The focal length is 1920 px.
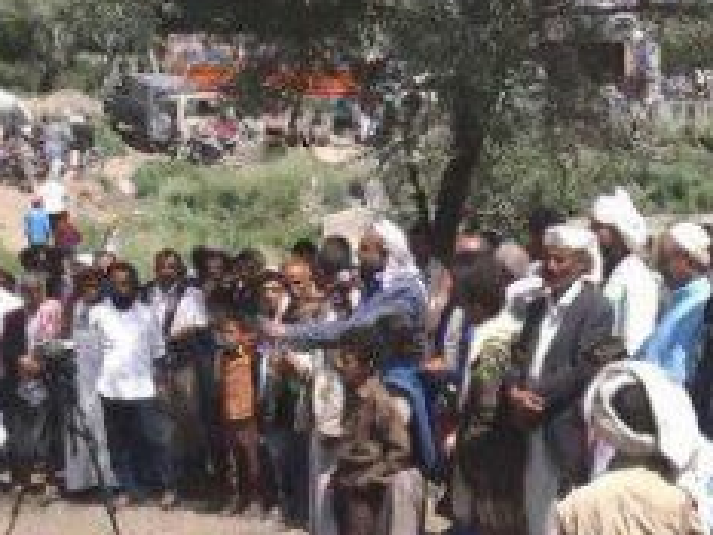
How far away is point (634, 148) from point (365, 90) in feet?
5.71

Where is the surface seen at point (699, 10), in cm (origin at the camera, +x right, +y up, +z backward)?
(204, 154, -1144)

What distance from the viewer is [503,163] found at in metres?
12.2

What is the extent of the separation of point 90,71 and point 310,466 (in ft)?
140

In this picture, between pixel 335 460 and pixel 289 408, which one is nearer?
pixel 335 460

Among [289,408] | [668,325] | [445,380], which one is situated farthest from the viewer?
[289,408]

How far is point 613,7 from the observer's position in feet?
38.0

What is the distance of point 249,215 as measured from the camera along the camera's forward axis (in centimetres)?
3394

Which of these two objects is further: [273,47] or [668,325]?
[273,47]

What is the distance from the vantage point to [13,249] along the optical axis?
3034cm

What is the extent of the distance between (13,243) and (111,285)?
19781 millimetres

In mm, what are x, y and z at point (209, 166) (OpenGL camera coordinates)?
(-2924, 2019, -39886)

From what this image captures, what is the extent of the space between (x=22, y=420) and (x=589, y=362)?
6126 millimetres

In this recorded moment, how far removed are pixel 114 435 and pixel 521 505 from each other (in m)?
4.93

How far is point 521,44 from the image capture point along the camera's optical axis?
36.5 ft

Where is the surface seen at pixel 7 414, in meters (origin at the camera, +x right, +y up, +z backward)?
(-2.22, -0.95, -12.67)

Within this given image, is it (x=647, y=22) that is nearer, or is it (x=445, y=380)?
(x=445, y=380)

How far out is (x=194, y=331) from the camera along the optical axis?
39.0 ft

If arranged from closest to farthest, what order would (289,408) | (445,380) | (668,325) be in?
(668,325) → (445,380) → (289,408)

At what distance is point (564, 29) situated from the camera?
1157 centimetres

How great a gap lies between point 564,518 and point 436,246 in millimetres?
6988

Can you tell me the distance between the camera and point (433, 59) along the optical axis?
36.2 ft

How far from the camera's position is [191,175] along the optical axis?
37516mm
